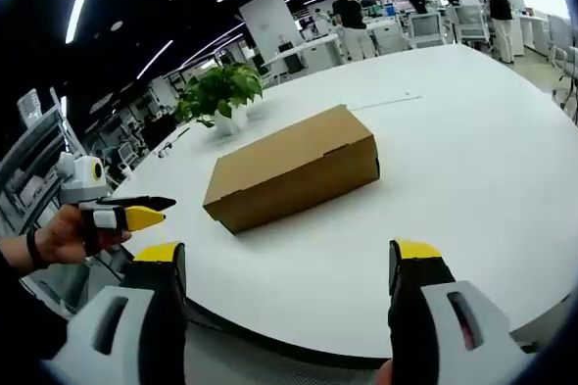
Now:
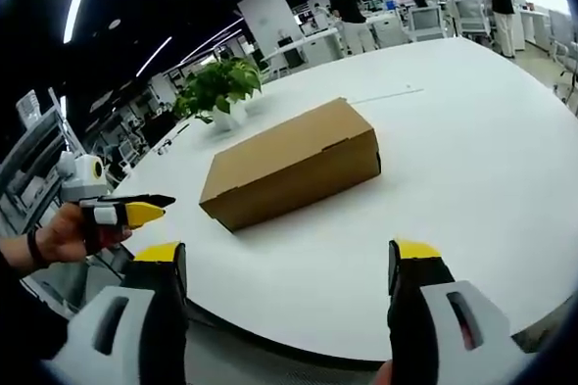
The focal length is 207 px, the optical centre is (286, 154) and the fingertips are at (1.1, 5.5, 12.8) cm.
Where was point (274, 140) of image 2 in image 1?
[277, 145]
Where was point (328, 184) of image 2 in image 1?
[328, 188]
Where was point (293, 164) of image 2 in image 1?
[296, 167]
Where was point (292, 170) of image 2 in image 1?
[291, 175]
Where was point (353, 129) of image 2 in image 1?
[353, 135]
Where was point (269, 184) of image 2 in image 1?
[269, 189]
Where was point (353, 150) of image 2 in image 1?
[354, 155]
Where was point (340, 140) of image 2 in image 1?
[341, 146]
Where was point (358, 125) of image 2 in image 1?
[358, 131]
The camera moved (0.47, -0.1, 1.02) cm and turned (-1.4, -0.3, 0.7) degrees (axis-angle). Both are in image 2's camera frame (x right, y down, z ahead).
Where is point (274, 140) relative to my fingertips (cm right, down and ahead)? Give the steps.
Same point in image 1: (277, 145)
Lens distortion: small
With the camera's turn undone = (277, 145) rotated by (1.4, 0.3, -0.7) degrees = (278, 140)
Disparity in x = 278 - 274 = 4 px, too small to triangulate
Depth ≈ 36.7 cm
Right of the camera ≈ -2.0 cm
Down from the camera ≈ -2.4 cm
From the fingertips = (right, down, depth) - fingertips = (-2.0, -2.4, 36.7) - (1.1, 5.5, 12.8) = (-3.1, -7.9, 23.9) cm
If I closed now, would that point be between the fingertips? no
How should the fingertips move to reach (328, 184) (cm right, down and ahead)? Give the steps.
Same point in image 1: (328, 188)
Lens distortion: small
With the camera's turn undone = (328, 188) rotated by (1.4, 0.3, -0.7) degrees = (329, 182)
Disparity in y = 182 - 184 = -2 px, too small to triangulate
Depth ≈ 31.3 cm
Right of the camera ≈ 6.6 cm
Down from the camera ≈ 4.7 cm
From the fingertips = (right, down, depth) - fingertips = (6.6, 4.7, 31.3) - (1.1, 5.5, 12.8) = (5.5, -0.8, 18.5) cm
If I closed now, would that point be between the fingertips? no
